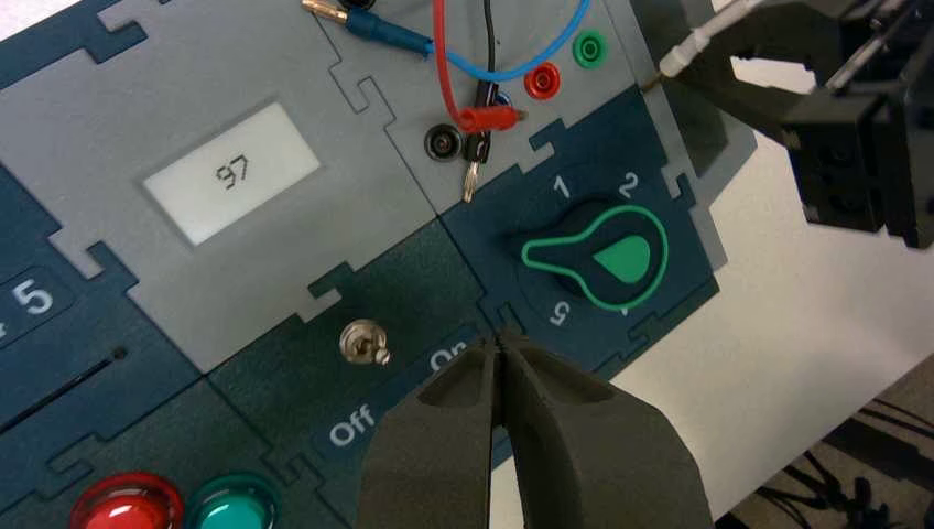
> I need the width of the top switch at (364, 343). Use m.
0.018 meters
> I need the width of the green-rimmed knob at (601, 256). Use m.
0.049 meters
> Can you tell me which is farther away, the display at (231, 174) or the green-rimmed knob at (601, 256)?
the green-rimmed knob
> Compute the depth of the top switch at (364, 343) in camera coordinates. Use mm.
180 millimeters
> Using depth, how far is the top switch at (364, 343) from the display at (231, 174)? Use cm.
7.5 centimeters
